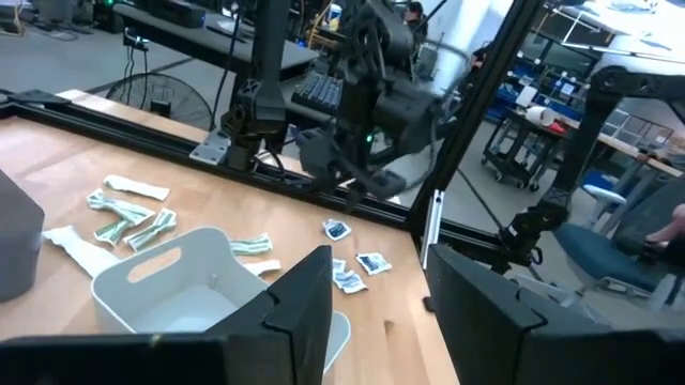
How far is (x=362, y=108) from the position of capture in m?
0.428

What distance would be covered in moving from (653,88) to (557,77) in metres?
4.602

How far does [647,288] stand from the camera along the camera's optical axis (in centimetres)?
173.7

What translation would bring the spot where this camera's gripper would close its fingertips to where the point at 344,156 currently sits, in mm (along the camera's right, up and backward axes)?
(-12, 70, -340)

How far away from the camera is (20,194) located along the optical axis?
32.3cm

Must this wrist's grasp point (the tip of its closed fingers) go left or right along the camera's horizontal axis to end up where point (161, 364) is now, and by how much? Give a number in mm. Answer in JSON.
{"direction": "left", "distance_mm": 29}

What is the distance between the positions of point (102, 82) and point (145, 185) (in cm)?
294.8

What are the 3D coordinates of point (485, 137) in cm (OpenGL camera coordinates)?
(190.9, 79.8, -471.0)

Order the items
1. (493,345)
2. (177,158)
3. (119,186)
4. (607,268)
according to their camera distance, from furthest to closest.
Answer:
(607,268)
(177,158)
(119,186)
(493,345)

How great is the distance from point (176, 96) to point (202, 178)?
150.3 cm

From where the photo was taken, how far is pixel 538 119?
3.721m

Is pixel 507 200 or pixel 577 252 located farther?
pixel 507 200

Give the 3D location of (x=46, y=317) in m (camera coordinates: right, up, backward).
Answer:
(-0.274, -0.111, -0.314)

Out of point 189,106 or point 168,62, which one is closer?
point 189,106

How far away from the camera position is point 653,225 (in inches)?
82.33

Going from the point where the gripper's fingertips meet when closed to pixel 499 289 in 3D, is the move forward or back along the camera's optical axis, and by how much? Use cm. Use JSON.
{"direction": "back", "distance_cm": 3.7}

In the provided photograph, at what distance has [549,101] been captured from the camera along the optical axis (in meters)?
3.951

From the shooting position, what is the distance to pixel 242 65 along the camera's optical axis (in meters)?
0.889

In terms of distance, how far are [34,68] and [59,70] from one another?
15.3cm

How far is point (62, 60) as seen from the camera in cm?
291.8

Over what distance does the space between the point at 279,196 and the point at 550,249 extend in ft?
9.138

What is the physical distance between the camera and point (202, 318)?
1.203 ft

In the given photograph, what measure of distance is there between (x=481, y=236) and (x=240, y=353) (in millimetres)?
773

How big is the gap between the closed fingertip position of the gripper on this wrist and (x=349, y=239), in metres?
0.495

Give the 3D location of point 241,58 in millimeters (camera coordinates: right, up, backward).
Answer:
(-271, 359, -899)

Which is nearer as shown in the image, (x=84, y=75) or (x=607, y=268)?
(x=607, y=268)

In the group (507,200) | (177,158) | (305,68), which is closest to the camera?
(177,158)
